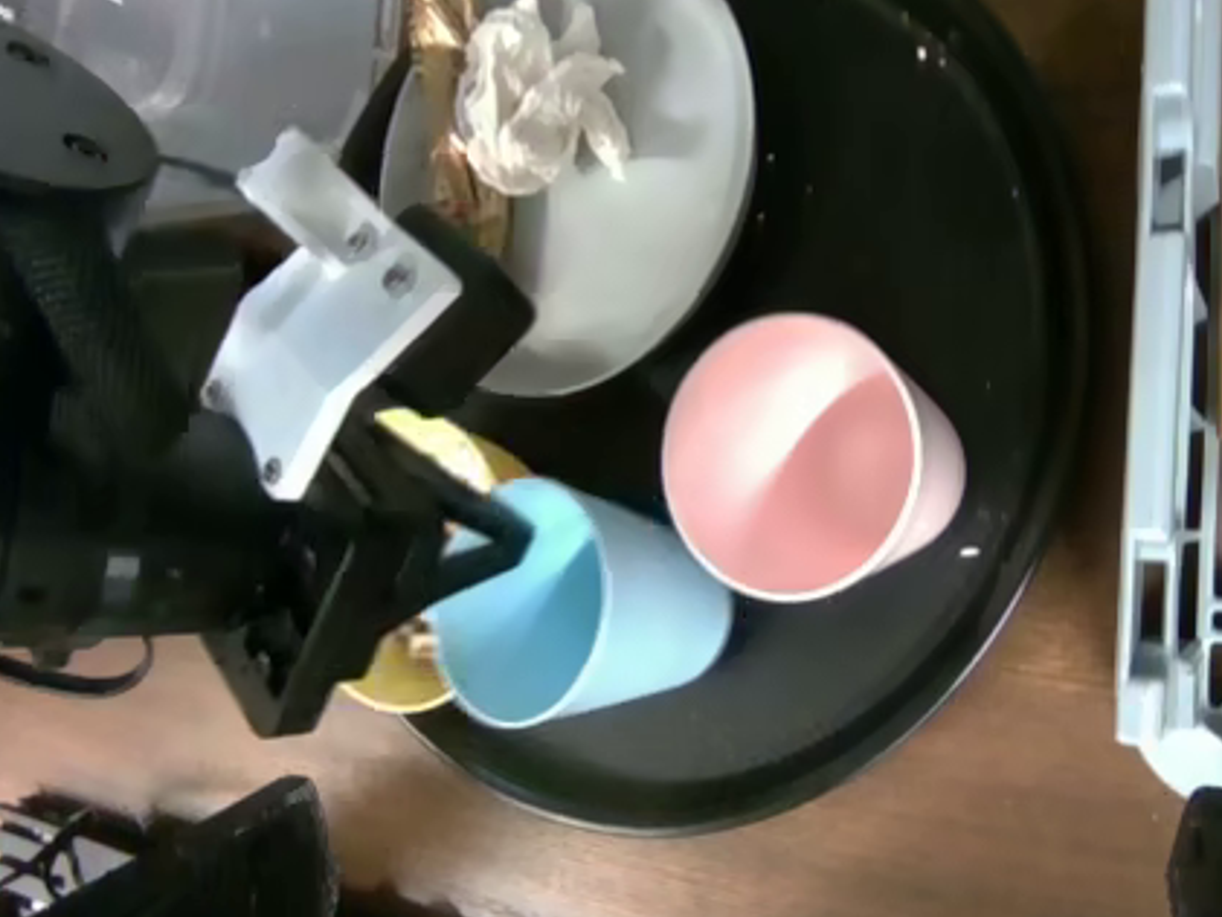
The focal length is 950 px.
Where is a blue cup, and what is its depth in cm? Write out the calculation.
Location: (608, 561)
Endpoints: (520, 727), (638, 517)
Apparent span = √((638 − 520)² + (727 − 517)²) = 241 px
True span ≈ 7.7 cm
Distance = focal length × true span / apparent span = 950 × 7.7 / 241 = 30.4 cm
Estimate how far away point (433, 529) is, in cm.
23.8
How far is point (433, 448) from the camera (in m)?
0.39
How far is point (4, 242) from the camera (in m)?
0.15
